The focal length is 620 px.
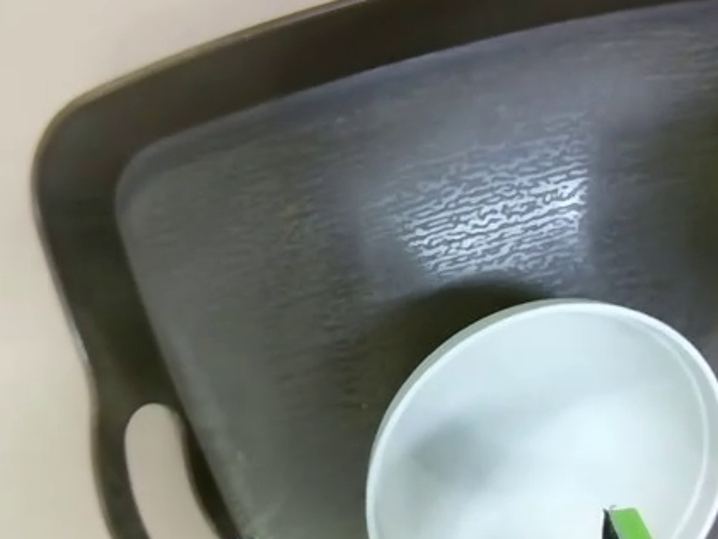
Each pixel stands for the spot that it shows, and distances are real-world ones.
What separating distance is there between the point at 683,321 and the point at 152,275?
0.643ft

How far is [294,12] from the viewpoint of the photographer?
0.184 m

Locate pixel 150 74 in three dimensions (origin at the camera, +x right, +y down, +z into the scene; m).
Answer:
(-0.066, -0.062, 0.182)

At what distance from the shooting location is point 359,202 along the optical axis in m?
0.197

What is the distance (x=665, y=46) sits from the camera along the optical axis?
20.1 centimetres

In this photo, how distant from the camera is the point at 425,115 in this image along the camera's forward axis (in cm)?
19.3

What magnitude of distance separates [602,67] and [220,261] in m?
0.146

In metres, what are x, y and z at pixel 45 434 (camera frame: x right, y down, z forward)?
(-0.112, 0.056, 0.196)

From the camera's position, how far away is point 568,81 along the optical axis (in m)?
0.197

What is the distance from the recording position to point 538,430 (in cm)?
20.1

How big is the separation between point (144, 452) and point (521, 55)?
7.36 inches

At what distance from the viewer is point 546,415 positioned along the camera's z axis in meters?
0.200

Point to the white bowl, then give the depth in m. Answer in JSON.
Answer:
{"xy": [550, 473], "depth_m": 0.203}

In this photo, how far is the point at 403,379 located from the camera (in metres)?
0.208

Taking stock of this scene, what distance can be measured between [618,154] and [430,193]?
0.231 feet
